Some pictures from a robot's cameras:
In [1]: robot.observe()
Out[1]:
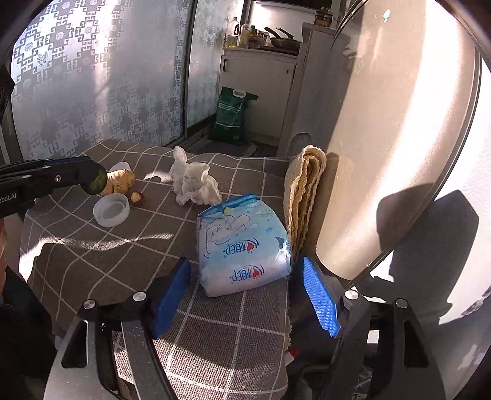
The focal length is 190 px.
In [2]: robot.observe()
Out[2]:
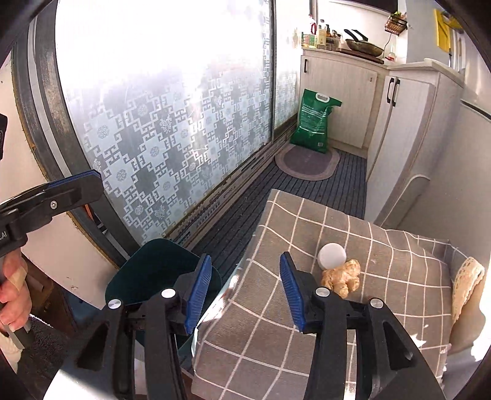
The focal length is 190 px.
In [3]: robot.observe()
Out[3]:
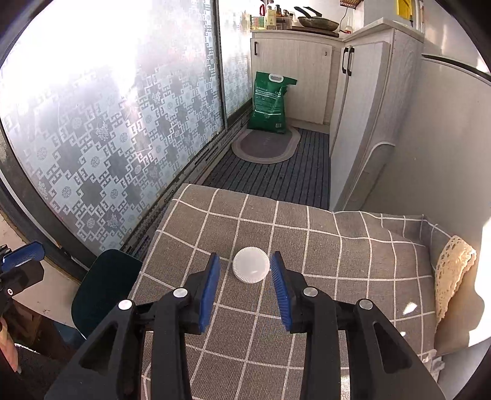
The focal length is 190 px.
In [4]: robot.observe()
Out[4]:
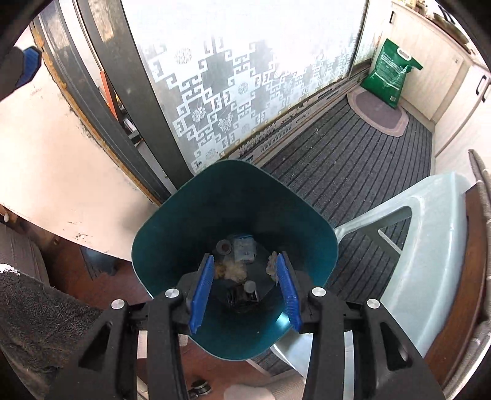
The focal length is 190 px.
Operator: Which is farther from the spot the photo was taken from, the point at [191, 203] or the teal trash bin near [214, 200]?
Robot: The teal trash bin near [214, 200]
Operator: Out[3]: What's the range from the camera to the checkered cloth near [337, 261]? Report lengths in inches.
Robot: Approximately 5.8 inches
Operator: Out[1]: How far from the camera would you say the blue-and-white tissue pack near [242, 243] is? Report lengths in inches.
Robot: Approximately 4.2 inches
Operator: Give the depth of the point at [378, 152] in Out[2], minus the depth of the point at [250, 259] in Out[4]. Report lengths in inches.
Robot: 11.2 inches
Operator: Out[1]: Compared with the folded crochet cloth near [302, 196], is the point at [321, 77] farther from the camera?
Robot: Yep
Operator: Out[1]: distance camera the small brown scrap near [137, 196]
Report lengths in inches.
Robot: Approximately 6.6 inches
